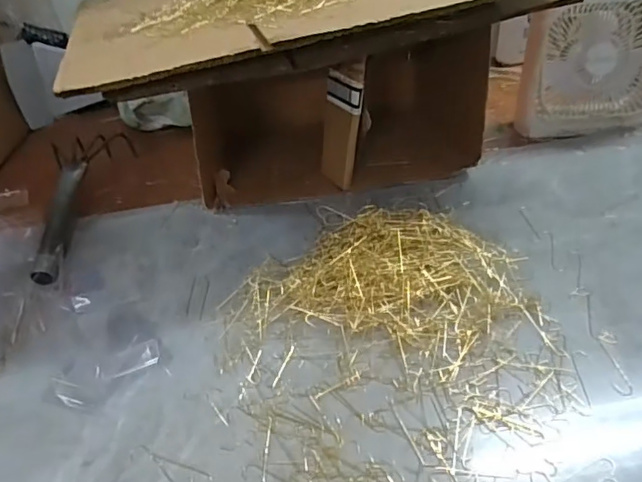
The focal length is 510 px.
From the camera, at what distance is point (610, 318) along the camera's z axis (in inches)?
18.59

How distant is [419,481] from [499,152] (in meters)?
0.498

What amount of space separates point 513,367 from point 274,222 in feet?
1.067

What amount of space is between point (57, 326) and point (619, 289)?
1.845 ft

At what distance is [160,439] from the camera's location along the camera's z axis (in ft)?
1.362

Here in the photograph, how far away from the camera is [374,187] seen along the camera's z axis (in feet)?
2.228

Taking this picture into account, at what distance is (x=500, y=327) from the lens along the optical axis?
1.532ft

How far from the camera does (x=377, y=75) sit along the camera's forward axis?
804 mm

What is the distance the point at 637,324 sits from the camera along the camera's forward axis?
46.7 cm

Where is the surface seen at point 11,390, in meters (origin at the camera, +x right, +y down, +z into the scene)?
(-0.281, 0.135, 0.466)

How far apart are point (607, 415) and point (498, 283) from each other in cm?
14.2

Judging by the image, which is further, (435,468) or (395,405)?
(395,405)

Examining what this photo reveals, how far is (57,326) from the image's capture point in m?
0.526

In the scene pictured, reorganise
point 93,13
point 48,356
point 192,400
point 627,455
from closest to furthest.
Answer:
point 627,455 < point 192,400 < point 48,356 < point 93,13

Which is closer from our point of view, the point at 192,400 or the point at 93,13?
the point at 192,400

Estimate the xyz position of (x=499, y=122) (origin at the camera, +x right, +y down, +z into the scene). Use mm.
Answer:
(286, -191, 823)

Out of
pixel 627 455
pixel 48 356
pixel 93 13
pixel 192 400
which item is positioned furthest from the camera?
pixel 93 13

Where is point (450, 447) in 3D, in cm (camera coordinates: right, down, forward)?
(9.7, 15.5, 38.5)

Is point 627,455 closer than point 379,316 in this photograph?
Yes

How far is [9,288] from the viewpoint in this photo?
21.72 inches

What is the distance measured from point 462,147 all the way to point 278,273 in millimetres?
302

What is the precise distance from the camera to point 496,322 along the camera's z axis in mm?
469

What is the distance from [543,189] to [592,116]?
199mm
